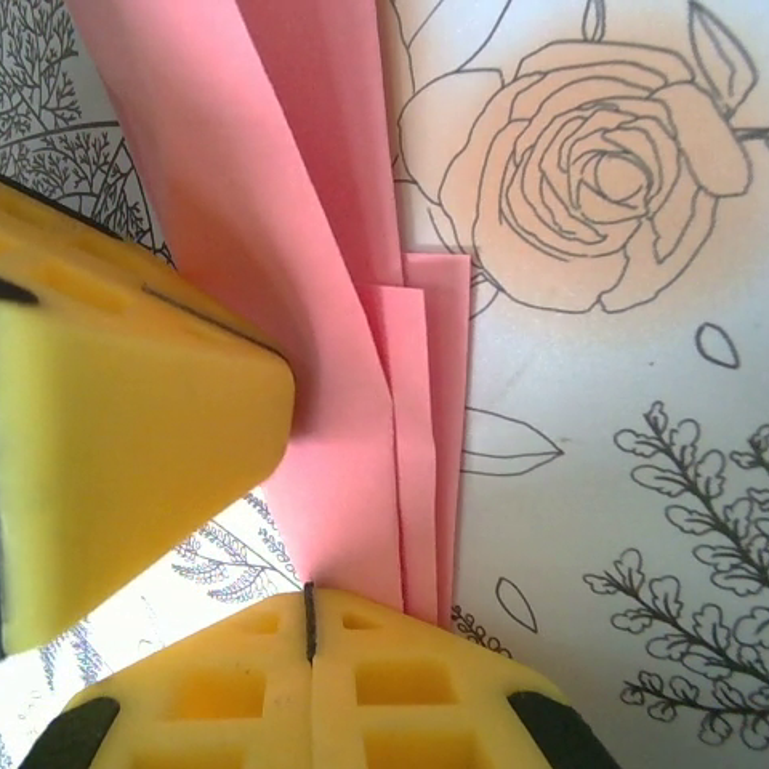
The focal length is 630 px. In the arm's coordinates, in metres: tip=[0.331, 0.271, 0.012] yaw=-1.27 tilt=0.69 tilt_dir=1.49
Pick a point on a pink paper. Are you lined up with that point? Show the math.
Pink paper: pixel (247, 233)
Where the gripper would land, going straight down: (321, 615)
Gap right in the image ≈ -0.008 m
Gap up in the image ≈ 0.057 m
Image right, in the arm's axes = (cos(yaw), sin(yaw)) = (cos(-1.27), sin(-1.27)) = (0.296, -0.955)
Image up, in the arm's axes = (-sin(yaw), cos(yaw)) = (0.955, 0.296)
Move = gap right · image right + gap up · image up = -0.008 · (0.296, -0.955) + 0.057 · (0.955, 0.296) = (0.052, 0.025) m
Target = tip + move = (0.331, 0.271) + (0.052, 0.025) = (0.383, 0.296) m
Length of the move = √(0.052² + 0.025²) = 0.058 m
Lined up (within 0.02 m)? 0.058 ≥ 0.02, so no
